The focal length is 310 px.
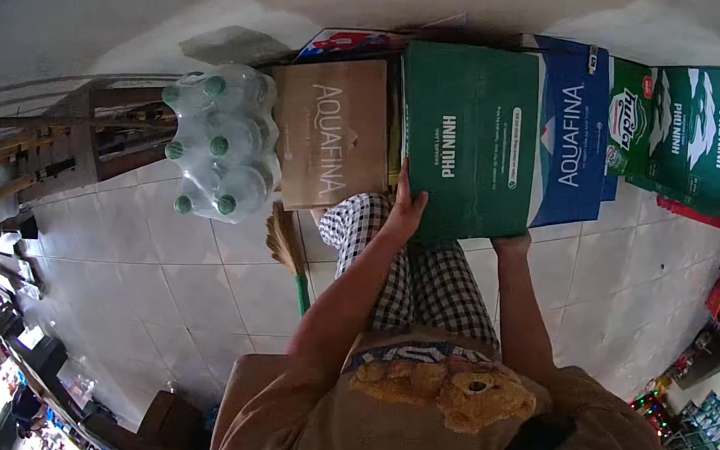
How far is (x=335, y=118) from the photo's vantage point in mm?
699

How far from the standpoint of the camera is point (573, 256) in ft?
3.864

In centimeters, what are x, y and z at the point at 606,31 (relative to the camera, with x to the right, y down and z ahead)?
(53.1, -43.0, 41.9)

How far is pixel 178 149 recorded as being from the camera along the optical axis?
1.437 feet

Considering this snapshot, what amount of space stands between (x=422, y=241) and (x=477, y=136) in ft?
0.775

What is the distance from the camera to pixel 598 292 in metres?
1.214

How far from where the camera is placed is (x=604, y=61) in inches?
19.35

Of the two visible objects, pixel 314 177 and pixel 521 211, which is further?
pixel 314 177

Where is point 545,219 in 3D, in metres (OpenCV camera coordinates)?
(0.455, -0.007, 0.665)

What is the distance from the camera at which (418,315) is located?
1.811 ft

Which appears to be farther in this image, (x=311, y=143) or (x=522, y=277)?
(x=311, y=143)

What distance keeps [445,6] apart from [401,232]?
1.405 ft

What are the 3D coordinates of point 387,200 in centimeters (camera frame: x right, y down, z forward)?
(5.5, -4.9, 61.4)

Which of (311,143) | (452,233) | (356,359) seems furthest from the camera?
(311,143)

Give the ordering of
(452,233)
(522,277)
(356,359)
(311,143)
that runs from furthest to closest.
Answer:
(311,143) → (452,233) → (522,277) → (356,359)

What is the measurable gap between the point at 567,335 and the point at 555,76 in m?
1.451

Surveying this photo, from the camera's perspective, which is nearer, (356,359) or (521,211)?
(356,359)

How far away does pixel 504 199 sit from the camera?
54.5cm

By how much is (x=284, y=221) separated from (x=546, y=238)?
1104 mm

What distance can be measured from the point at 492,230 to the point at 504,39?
410mm

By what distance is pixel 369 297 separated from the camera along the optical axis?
18.67 inches

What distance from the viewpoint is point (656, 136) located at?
57.2 cm

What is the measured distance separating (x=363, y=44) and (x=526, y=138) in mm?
398
